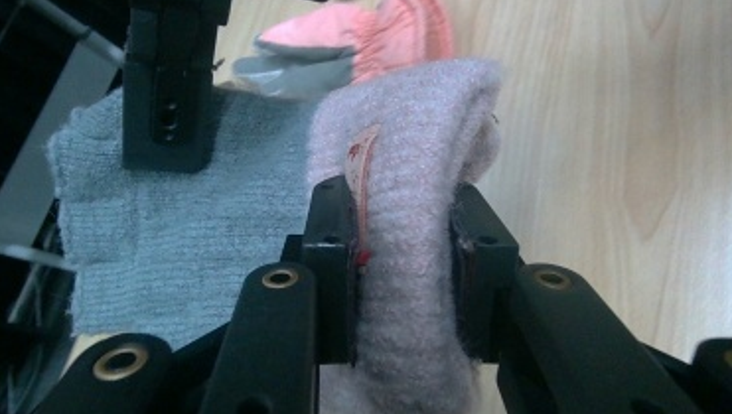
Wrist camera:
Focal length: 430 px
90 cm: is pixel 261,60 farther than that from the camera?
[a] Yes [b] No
[b] No
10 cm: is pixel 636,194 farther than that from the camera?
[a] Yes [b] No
[a] Yes
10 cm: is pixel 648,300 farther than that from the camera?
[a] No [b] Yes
[b] Yes
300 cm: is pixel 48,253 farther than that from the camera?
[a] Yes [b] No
[b] No
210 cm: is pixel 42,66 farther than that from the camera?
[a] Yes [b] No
[b] No
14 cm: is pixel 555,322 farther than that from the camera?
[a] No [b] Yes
[a] No
